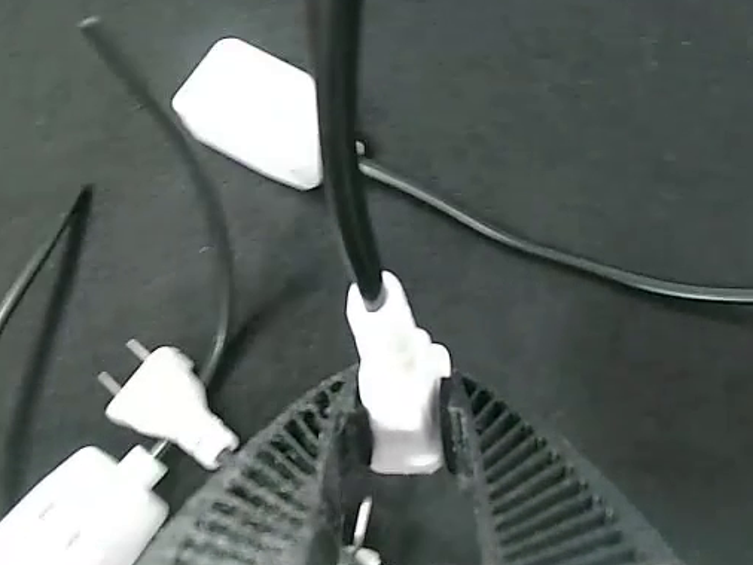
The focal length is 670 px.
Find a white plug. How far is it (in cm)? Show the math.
Pixel: (161, 402)
Endpoints: (154, 437), (192, 363)
Size in the image = √((192 - 154)² + (437 - 363)²) = 83 px
Real size ≈ 2.4 cm
Distance from the camera = focal length · real size / size in the image = 670 · 2.4 / 83 = 19.4 cm
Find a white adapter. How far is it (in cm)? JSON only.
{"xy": [76, 534], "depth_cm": 17.8}
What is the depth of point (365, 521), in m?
0.19
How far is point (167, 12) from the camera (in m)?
0.26
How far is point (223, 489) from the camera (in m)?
0.10
